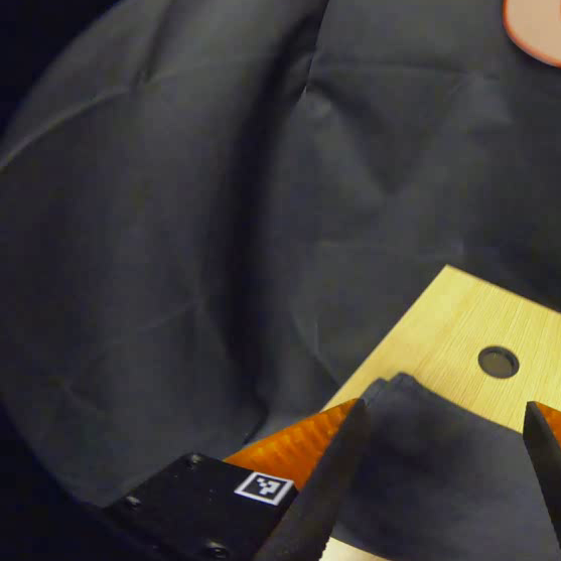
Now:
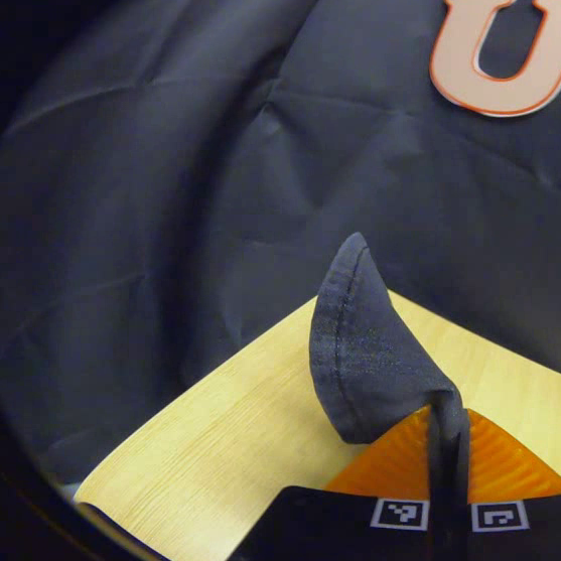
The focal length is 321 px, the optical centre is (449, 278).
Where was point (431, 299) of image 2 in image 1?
[542, 293]
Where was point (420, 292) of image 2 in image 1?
[529, 286]
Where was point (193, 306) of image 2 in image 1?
[266, 319]
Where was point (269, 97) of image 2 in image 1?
[310, 74]
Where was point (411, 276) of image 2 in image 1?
[514, 265]
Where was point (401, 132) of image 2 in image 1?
[485, 99]
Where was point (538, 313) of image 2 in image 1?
out of view
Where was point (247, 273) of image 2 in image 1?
[322, 275]
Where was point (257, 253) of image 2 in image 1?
[331, 252]
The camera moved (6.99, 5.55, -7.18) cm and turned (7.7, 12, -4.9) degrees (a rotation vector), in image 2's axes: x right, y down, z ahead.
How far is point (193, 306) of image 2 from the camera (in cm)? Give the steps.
Same point in image 1: (266, 319)
Lens distortion: too large to triangulate
Depth by eye ≈ 52.2 cm
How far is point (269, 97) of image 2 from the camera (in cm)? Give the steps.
Same point in image 1: (310, 74)
Lens distortion: too large to triangulate
Depth by eye ≈ 48.2 cm
